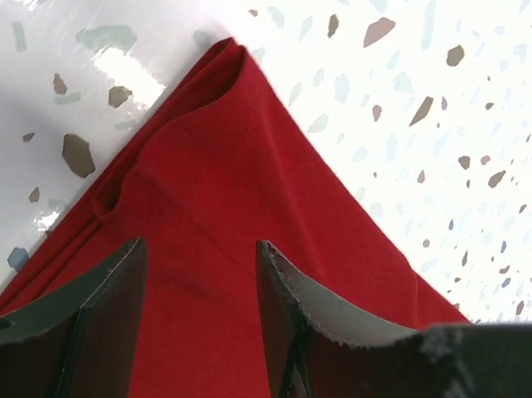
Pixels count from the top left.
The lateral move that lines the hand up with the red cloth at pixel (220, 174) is 0.3 inches to the right.
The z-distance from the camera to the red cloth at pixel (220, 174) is 7.8 inches.
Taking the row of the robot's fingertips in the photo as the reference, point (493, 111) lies above it.
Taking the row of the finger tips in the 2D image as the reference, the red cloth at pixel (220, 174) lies above it.
